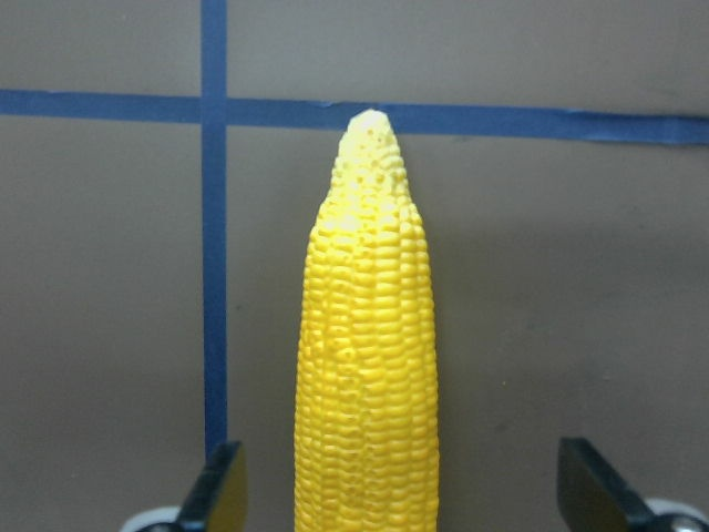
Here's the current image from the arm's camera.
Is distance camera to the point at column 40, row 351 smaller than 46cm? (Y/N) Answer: Y
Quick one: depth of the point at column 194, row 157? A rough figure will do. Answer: 19cm
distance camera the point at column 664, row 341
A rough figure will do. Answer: 18cm
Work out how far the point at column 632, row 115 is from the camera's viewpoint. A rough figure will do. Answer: 17cm
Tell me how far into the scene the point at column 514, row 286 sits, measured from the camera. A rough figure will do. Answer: 18cm
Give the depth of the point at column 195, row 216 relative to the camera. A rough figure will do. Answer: 20cm
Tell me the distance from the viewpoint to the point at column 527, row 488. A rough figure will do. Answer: 20cm
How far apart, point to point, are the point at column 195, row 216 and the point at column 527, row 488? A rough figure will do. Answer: 17cm
